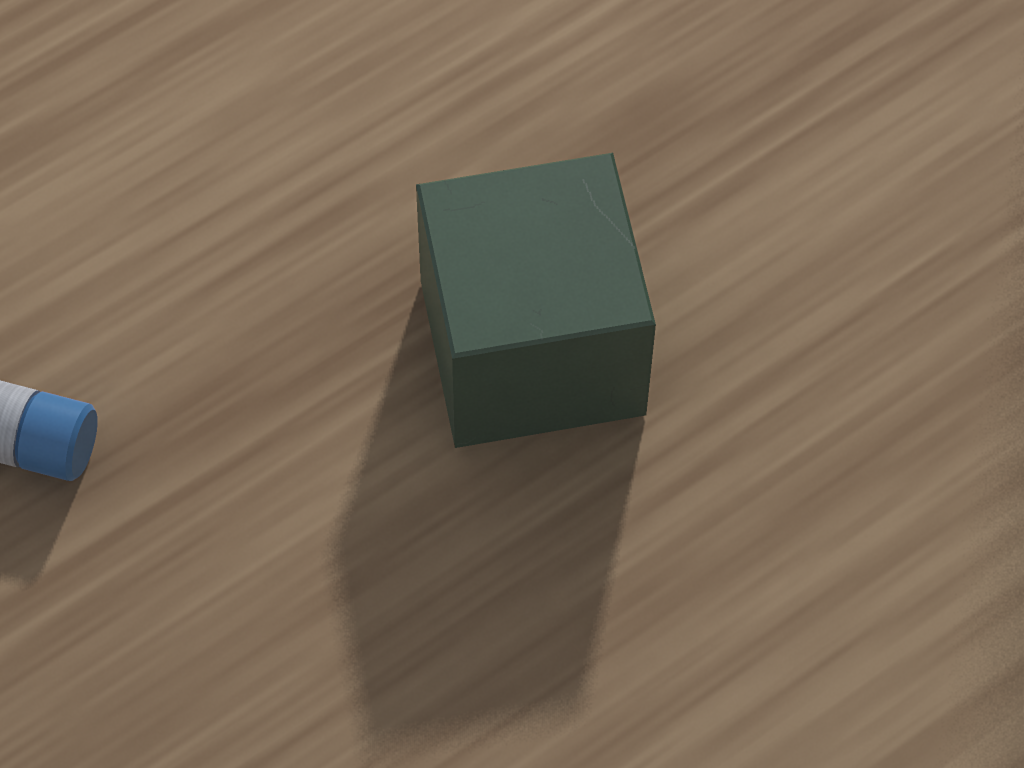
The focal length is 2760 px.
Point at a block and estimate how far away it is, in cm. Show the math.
Location: (535, 299)
Opposite edges: (515, 168), (559, 429)
Size in pixels = √((559 - 515)² + (429 - 168)²) = 265 px
True size ≈ 5.6 cm
Depth = focal length · true size / size in pixels = 2760 · 5.6 / 265 = 58.3 cm
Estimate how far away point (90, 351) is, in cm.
58.4
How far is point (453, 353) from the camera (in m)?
0.538
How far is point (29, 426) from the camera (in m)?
0.558
